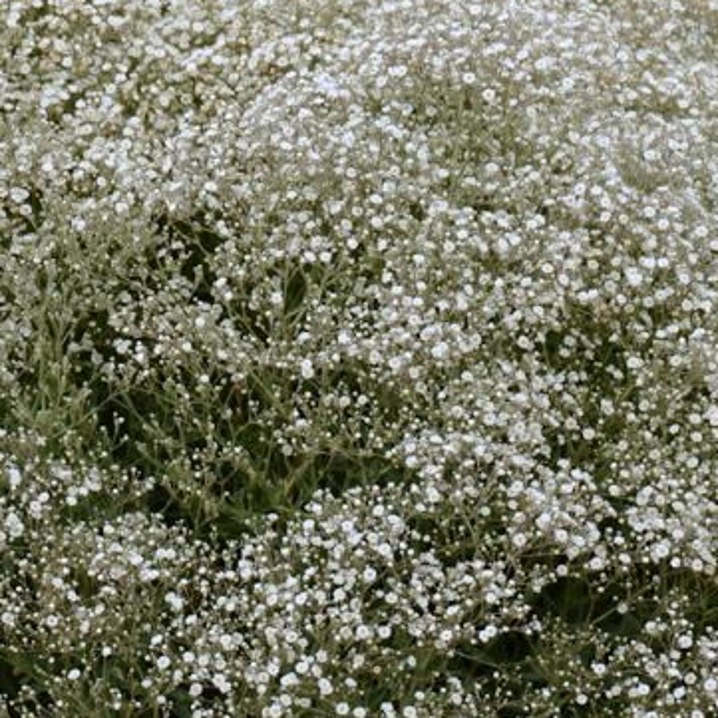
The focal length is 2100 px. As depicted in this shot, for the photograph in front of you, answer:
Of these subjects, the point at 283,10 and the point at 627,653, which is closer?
the point at 627,653

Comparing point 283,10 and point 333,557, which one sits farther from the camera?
point 283,10

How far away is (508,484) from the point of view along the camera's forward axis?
4.88 m

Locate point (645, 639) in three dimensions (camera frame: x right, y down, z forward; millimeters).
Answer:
(672, 658, 4990)

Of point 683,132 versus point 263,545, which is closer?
point 263,545

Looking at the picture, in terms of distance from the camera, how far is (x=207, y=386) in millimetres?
4826

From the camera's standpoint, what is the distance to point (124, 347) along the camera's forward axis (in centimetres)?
489

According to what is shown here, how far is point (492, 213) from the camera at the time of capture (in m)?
5.07

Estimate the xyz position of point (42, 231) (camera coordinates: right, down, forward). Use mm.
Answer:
(-776, -312, 5138)

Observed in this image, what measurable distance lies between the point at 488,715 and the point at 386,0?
1950 mm

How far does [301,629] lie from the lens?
4.78 metres

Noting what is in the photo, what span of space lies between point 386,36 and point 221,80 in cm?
50

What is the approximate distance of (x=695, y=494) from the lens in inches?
188

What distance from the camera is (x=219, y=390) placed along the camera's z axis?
488 centimetres

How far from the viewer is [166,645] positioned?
4727 millimetres

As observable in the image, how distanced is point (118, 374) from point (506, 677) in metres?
1.22

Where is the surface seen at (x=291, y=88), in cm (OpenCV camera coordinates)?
(-17, -68, 525)

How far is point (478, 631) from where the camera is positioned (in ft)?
15.8

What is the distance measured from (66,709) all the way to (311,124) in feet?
4.93

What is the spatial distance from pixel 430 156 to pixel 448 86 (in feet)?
0.72

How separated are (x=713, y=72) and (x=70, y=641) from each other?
8.12 feet
